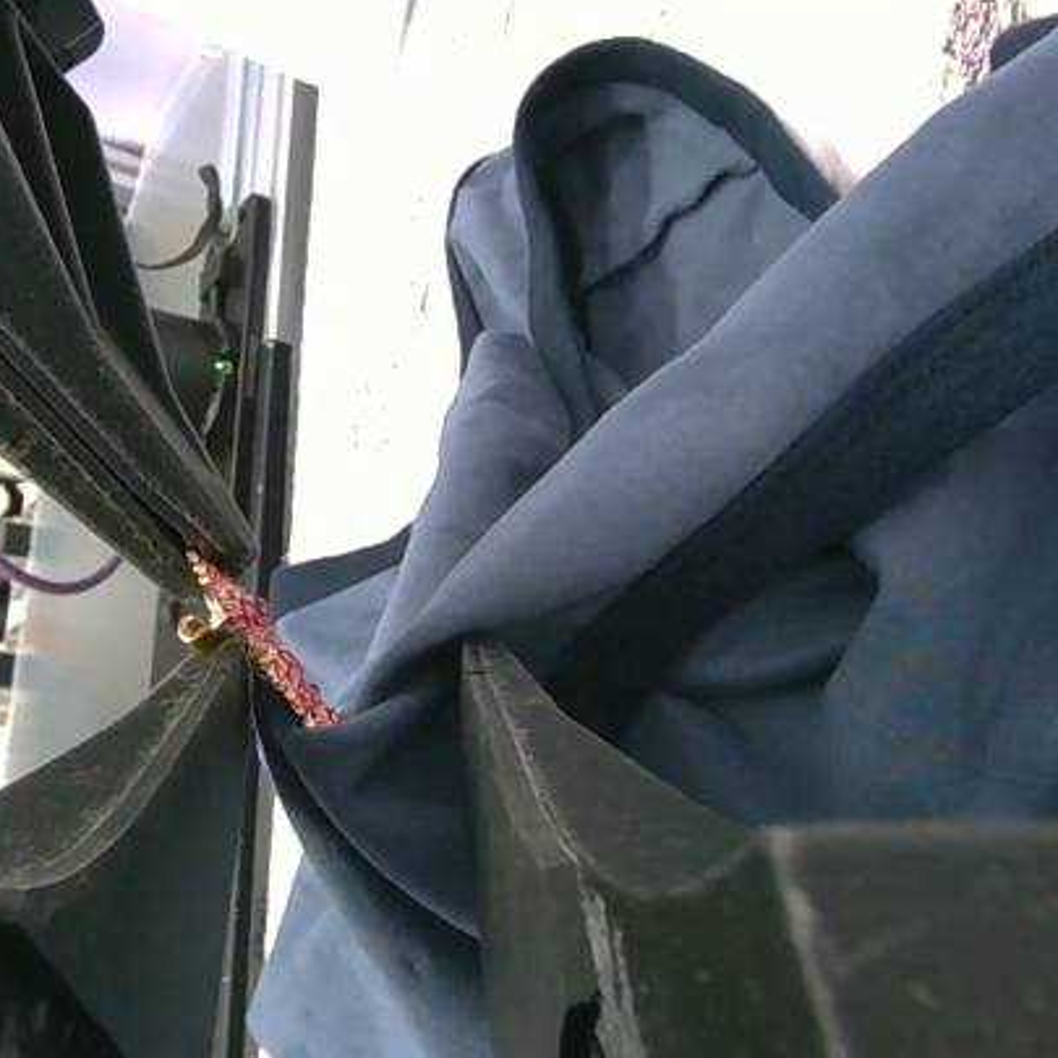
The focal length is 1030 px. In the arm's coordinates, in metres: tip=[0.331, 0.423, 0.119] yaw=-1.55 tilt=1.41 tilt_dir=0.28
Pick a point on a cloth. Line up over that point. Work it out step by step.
Cloth: at (949, 633)
Spot straight below the gripper: (354, 655)
Offset right in the picture ≈ 0.056 m
Offset up in the picture ≈ -0.002 m
Picture right, in the arm's axes = (cos(yaw), sin(yaw)) = (cos(-1.55), sin(-1.55)) = (0.021, -1.000)
Picture up, in the arm's axes = (-sin(yaw), cos(yaw)) = (1.000, 0.021)
Move = offset right × picture right + offset up × picture up = 0.056 × (0.021, -1.000) + (-0.002) × (1.000, 0.021) = (-0.001, -0.056) m
Goal = tip + move = (0.331, 0.423) + (-0.001, -0.056) = (0.330, 0.367) m
Distance to move = √((-0.001)² + (-0.056)²) = 0.056 m
Already lined up (within 0.02 m)? 0.056 ≥ 0.02, so no
